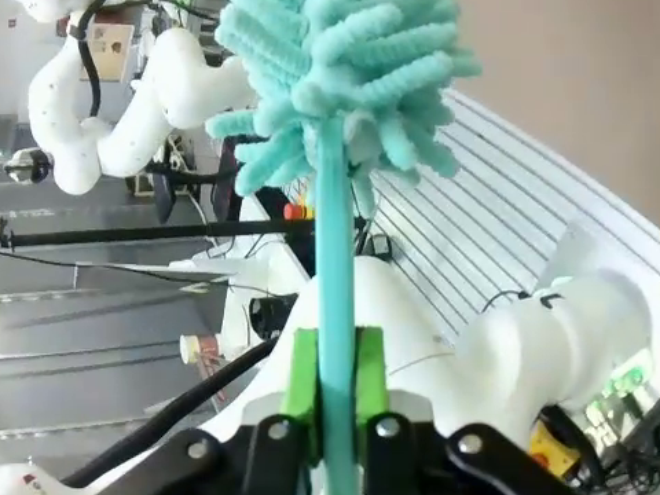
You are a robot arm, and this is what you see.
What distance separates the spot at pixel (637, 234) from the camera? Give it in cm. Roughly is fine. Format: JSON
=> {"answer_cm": 52}
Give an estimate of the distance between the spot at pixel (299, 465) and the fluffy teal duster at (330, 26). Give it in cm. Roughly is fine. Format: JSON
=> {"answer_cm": 11}
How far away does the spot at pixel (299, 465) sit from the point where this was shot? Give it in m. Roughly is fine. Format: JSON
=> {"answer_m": 0.09}
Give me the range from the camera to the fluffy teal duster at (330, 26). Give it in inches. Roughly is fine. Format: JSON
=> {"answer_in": 5}
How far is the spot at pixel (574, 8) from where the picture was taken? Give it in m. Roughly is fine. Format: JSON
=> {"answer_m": 0.42}
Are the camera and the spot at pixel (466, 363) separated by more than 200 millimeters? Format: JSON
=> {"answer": true}
